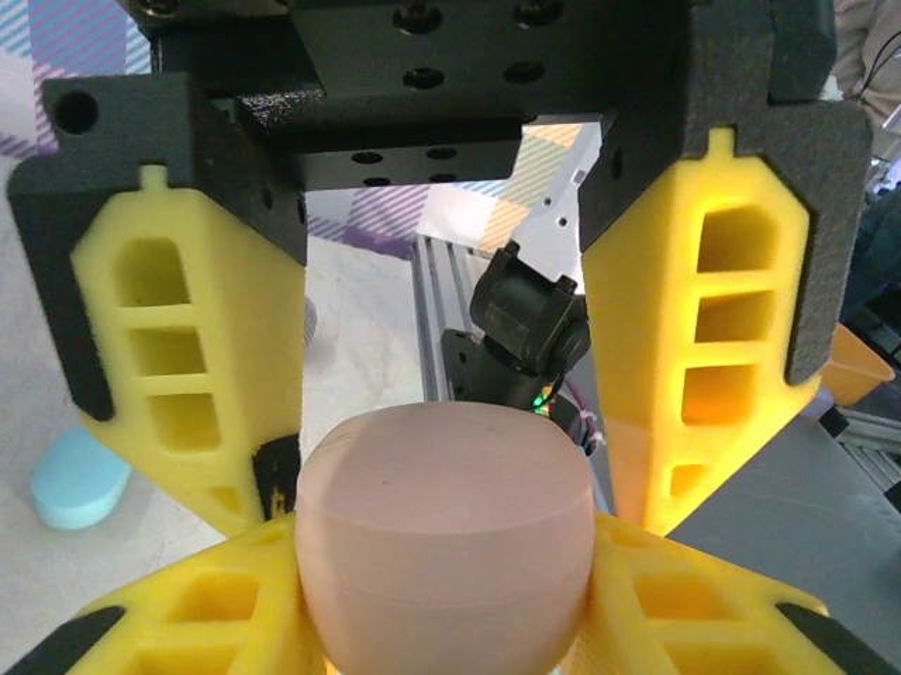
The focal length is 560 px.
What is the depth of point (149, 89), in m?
0.074
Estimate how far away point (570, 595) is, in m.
0.064
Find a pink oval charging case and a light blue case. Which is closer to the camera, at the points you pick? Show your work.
Pink oval charging case: pixel (444, 513), depth ≈ 6.0 cm
Light blue case: pixel (78, 476), depth ≈ 28.6 cm
Depths: 6.0 < 28.6
Closer: pink oval charging case
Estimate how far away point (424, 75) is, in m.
0.092
